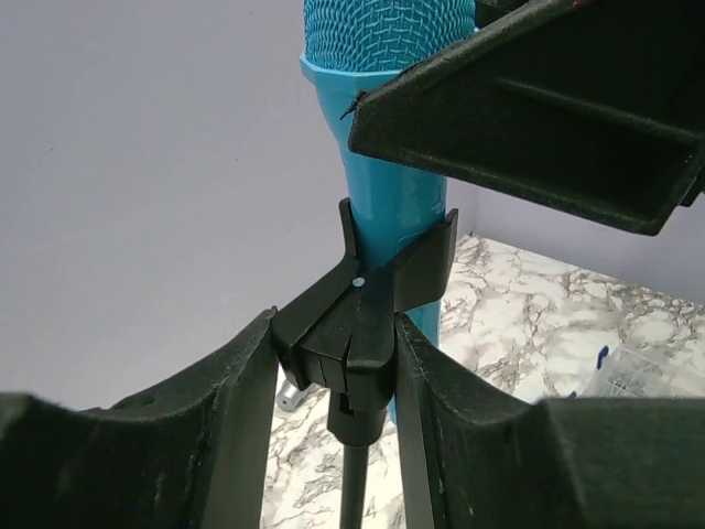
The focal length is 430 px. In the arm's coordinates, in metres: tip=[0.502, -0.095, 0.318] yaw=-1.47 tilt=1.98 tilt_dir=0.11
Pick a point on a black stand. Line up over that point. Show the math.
Black stand: pixel (350, 331)
Going straight down, the gripper lands at: (336, 324)
Gap right in the image: about 0.005 m
Gap up in the image: about -0.019 m
Image right, in the arm's axes = (cos(yaw), sin(yaw)) = (cos(-1.47), sin(-1.47)) = (0.101, -0.995)
Image up, in the arm's axes = (-sin(yaw), cos(yaw)) = (0.995, 0.101)
Move = gap right * image right + gap up * image up = 0.005 * (0.101, -0.995) + (-0.019) * (0.995, 0.101) = (-0.018, -0.007) m
Target = tip + move = (0.502, -0.095) + (-0.018, -0.007) = (0.484, -0.102) m
Length of the move = sqrt((-0.018)^2 + (-0.007)^2) = 0.019 m
Lined up to begin with (within 0.02 m)? 0.019 < 0.02, so yes
